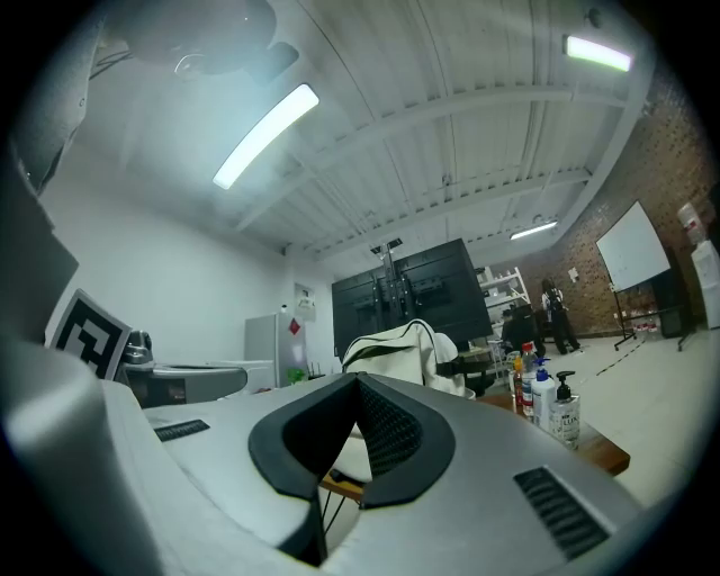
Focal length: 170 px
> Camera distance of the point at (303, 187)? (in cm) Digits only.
188.0
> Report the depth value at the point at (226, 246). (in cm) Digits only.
189.8
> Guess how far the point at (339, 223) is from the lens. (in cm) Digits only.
260.6
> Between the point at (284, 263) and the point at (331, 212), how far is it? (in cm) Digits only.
118.7
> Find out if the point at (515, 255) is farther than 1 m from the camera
Yes
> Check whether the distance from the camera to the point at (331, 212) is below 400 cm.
Yes
